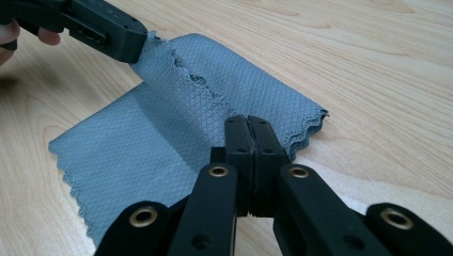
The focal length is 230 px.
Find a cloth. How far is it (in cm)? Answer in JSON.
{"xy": [134, 152], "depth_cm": 13.8}
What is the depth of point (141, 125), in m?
0.152
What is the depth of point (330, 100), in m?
0.158
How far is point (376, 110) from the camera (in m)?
0.150
